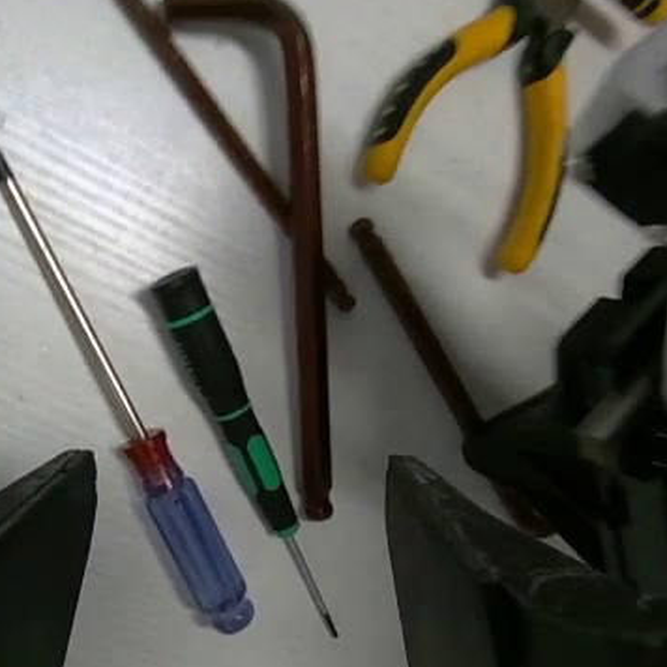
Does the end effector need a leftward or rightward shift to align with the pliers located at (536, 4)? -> In this image, the pliers located at (536, 4) sits on the gripper's right.
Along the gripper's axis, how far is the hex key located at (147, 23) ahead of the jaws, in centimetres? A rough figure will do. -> To be level with the hex key located at (147, 23), the gripper must still advance 15 cm.
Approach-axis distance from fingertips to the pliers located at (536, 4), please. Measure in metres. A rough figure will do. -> The axial distance from the jaws to the pliers located at (536, 4) is 0.20 m.
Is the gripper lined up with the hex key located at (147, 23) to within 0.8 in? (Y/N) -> N
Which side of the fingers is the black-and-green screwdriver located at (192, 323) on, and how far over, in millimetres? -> In the left-right direction, the black-and-green screwdriver located at (192, 323) is displaced from the claw by 17 mm to the left.
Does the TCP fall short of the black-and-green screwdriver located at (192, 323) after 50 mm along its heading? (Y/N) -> Y
